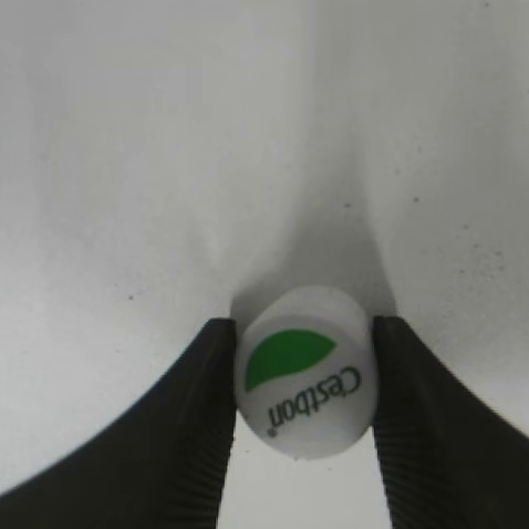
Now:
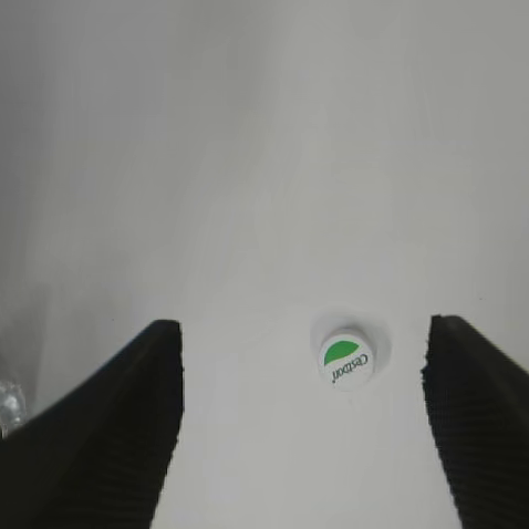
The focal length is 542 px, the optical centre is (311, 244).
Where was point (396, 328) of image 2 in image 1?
[432, 286]
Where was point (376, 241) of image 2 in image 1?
[376, 46]
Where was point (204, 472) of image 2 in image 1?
out of view
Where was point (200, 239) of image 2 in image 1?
out of view
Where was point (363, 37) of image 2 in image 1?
out of view
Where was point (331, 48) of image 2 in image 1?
out of view
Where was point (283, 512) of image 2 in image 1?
out of view
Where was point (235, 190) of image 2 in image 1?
out of view
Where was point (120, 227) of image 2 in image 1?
out of view
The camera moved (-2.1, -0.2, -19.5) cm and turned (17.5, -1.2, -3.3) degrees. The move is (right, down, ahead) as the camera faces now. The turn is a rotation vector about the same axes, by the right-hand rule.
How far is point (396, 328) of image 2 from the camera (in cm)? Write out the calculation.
In image 1: (432, 286)
Lens distortion: small
With the camera's turn undone = (432, 286) rotated by (-17.5, 1.2, 3.3) degrees = (446, 471)
Disparity in y = 471 - 328 = 143 px
Pixels from centre = 471 - 244 = 227 px
Depth = (focal length * move down - pixels from centre * move ahead) / disparity = (542 * (-0.2) - 227 * (-19.5)) / 143 = (-108.4 - (-4426.5)) / 143 = 4318.1 / 143 = 30.2 cm
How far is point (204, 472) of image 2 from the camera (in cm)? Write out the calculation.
In image 1: out of view, so can't triangulate
Estimated depth ~ 31.4 cm
